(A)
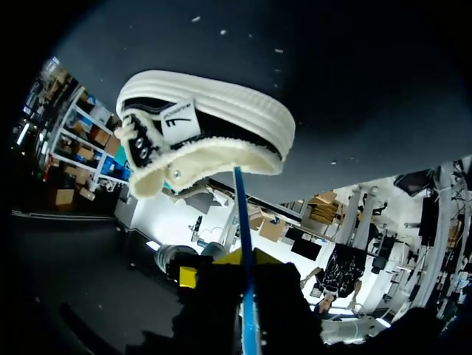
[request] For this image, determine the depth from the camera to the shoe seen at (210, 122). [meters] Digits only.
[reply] 0.12
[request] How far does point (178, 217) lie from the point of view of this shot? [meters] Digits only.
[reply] 3.39
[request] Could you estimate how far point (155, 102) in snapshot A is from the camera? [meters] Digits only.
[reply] 0.12
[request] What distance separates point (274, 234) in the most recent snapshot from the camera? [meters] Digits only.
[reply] 1.80
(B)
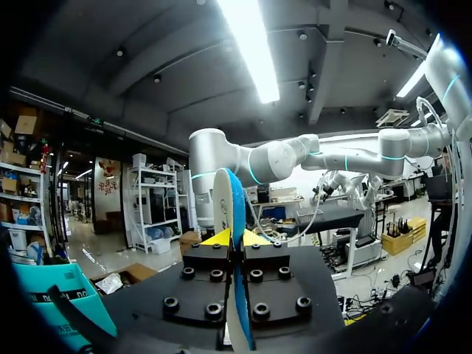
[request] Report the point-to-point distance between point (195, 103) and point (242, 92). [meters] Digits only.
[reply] 1.16
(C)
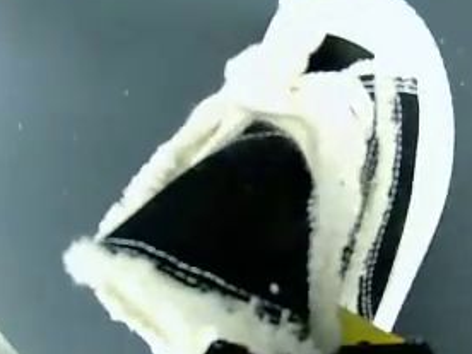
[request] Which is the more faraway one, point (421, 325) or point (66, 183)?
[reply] point (66, 183)
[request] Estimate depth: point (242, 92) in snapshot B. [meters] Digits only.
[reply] 3.17
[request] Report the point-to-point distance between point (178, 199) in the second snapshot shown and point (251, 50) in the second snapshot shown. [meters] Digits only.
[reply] 3.60
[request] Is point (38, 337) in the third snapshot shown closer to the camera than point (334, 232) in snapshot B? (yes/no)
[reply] yes
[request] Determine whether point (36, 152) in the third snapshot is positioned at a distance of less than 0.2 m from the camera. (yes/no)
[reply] no
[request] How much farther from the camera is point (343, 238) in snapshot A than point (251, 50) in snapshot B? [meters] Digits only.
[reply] 0.20
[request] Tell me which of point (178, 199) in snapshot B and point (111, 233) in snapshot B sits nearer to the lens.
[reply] point (111, 233) in snapshot B
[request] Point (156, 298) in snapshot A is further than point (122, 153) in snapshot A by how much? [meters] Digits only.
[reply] 1.94
